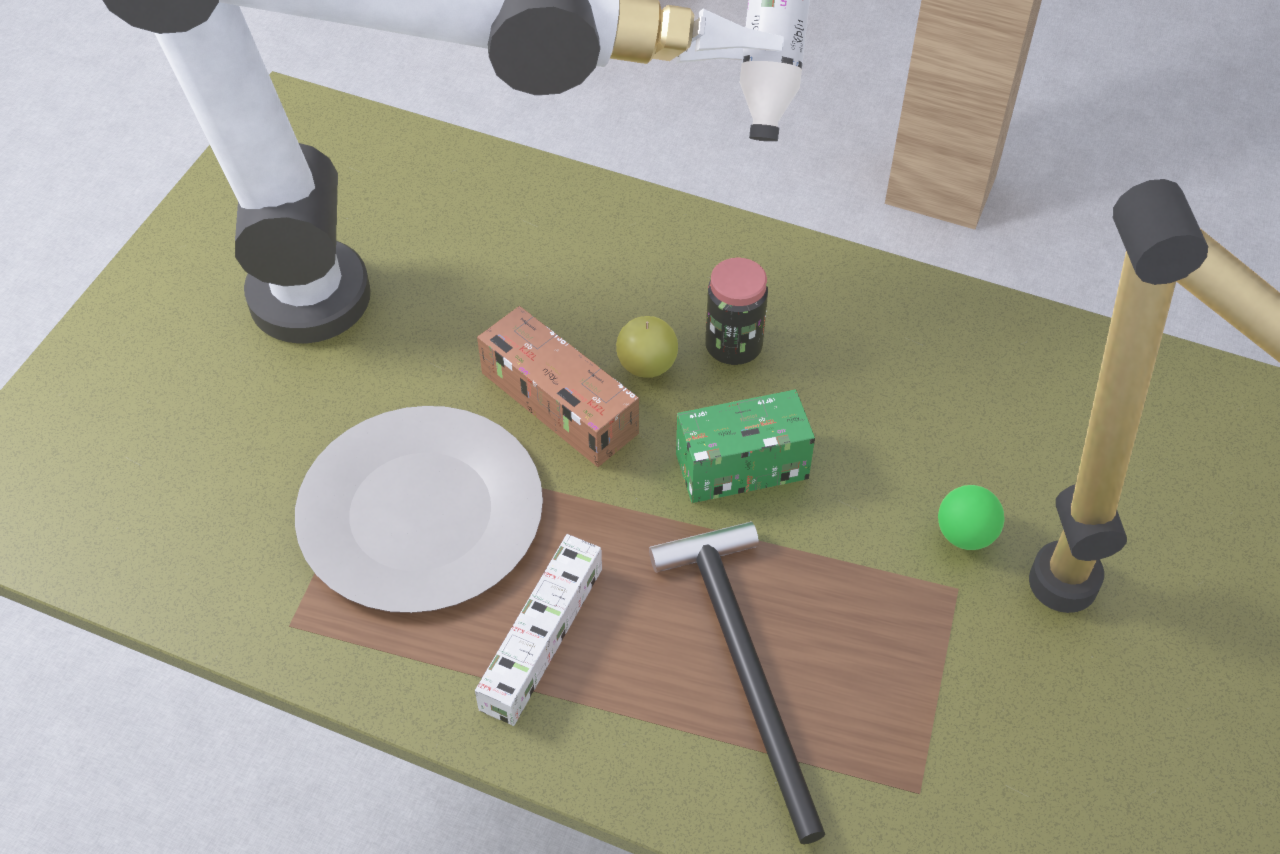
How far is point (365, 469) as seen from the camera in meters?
1.611

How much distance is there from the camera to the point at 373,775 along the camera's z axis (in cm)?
231.5

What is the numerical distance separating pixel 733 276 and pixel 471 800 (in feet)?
3.454

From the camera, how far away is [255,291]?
172.5 cm

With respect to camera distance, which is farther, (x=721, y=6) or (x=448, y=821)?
(x=721, y=6)

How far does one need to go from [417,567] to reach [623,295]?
1.412ft

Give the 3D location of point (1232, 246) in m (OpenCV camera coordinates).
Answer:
(1.176, -0.358, 2.975)

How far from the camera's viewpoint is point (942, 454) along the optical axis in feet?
5.346

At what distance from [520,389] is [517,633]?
311 mm

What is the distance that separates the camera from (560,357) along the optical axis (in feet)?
5.337

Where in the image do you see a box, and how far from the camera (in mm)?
[539,630], 1451 mm

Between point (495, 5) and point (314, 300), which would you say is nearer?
point (495, 5)

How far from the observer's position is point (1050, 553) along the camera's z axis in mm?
1513

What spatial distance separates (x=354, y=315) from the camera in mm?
1728

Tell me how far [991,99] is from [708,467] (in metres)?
1.473

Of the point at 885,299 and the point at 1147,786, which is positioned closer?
the point at 1147,786

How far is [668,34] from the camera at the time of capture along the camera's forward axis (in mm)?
1468

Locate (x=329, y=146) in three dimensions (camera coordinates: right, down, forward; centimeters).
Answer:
(-39.8, -35.9, 191.9)
